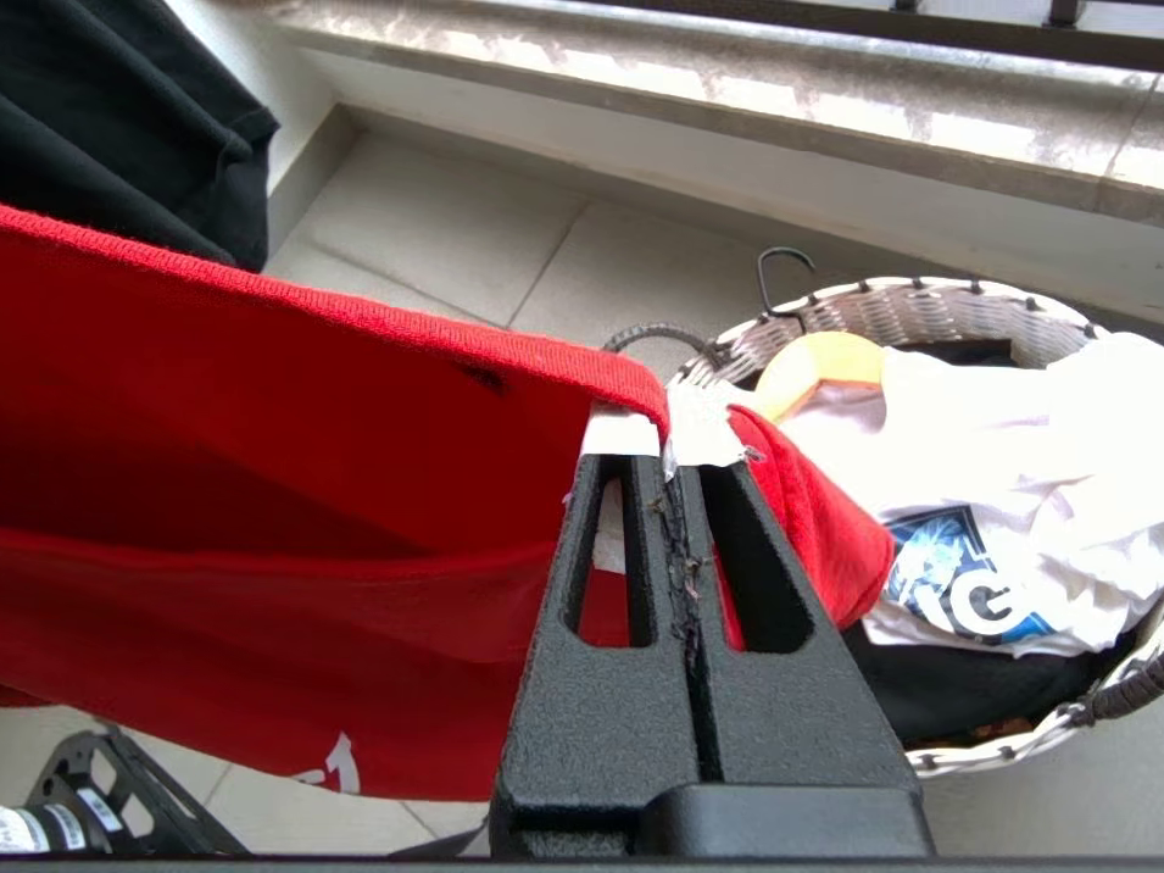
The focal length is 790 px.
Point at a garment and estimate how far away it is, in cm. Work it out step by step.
Position in the image: (1031, 472)
Edge pixels: (1003, 368), (1114, 638)
Size in the image = √((1114 − 1003)² + (638 − 368)²) = 292 px
Actual size ≈ 17.9 cm
Distance = focal length × actual size / size in the image = 790 × 17.9 / 292 = 48.4 cm
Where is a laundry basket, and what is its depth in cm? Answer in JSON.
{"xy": [896, 310], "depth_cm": 60.8}
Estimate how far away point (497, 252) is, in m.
1.26
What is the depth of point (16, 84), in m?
0.51
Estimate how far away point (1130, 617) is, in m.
0.46
